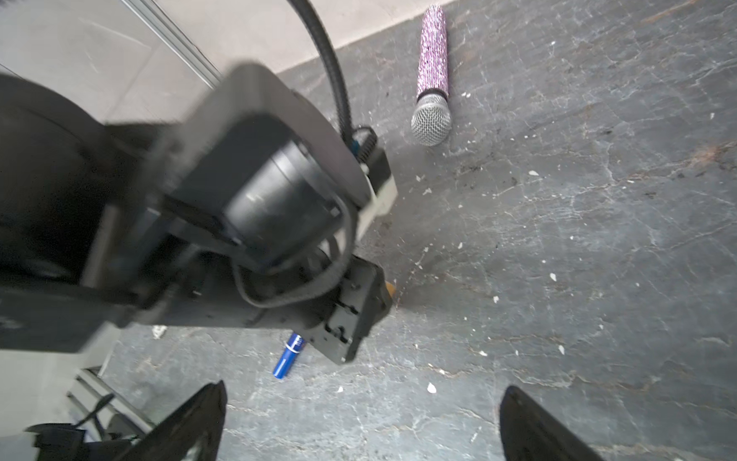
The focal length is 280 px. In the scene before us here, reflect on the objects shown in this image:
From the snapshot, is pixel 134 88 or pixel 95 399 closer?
pixel 95 399

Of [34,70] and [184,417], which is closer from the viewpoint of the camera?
[184,417]

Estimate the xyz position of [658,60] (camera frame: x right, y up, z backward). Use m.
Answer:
(0.284, 0.156, -0.286)

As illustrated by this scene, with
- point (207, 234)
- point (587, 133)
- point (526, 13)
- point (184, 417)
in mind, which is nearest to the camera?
point (184, 417)

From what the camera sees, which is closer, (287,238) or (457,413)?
(287,238)

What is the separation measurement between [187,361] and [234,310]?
1.274 ft

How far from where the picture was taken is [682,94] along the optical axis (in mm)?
263

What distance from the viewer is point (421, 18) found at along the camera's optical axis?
50.6 centimetres

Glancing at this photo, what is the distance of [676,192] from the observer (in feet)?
0.769

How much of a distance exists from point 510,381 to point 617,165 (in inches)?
8.17

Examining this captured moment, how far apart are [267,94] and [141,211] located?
0.054m

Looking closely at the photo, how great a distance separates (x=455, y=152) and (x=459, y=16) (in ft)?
0.838

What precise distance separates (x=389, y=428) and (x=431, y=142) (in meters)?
0.296

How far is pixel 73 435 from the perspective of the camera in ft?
1.027

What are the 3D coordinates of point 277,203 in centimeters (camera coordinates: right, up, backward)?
(-3.1, 0.8, -9.6)

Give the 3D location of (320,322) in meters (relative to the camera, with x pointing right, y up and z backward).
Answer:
(-0.034, -0.060, -0.192)

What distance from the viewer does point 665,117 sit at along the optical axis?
0.859ft

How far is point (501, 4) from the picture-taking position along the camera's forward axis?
0.424 meters

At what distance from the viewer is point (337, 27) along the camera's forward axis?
59.8 cm

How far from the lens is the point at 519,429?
85 millimetres

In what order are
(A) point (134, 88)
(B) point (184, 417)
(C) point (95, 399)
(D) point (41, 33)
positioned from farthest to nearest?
(A) point (134, 88) > (D) point (41, 33) > (C) point (95, 399) > (B) point (184, 417)

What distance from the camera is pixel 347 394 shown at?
289 mm

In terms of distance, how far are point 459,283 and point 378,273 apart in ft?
0.412
